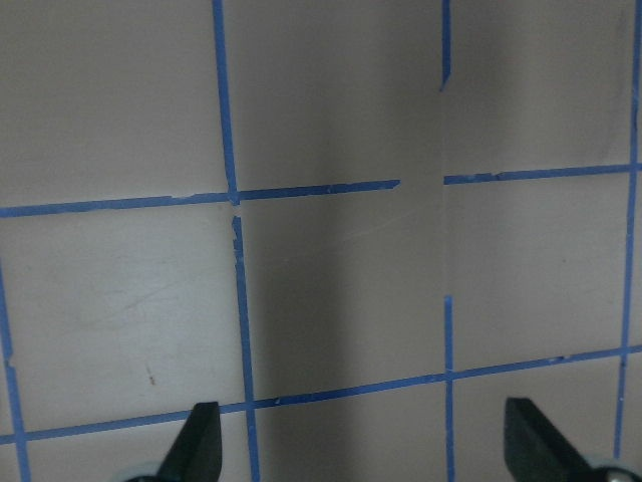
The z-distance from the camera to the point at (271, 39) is 19 in.
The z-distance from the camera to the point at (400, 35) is 20 in.
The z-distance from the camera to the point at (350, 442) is 22 in.
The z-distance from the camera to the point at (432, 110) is 21 in.
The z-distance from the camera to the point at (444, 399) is 23 in.
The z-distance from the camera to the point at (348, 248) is 21 in.
